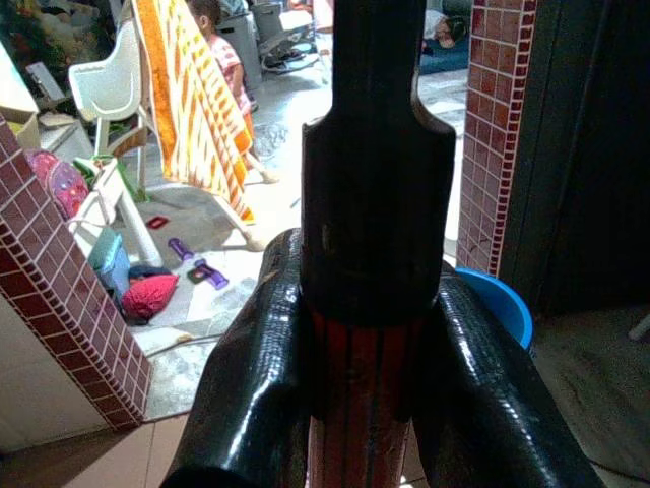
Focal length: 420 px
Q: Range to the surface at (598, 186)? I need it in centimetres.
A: 85
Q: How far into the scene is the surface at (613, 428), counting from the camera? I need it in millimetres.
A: 813
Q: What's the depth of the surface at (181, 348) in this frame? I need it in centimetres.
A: 112
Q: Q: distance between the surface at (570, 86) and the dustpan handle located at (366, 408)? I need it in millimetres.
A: 835
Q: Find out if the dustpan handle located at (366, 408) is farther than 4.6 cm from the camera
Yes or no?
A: yes
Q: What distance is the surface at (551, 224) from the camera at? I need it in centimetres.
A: 90
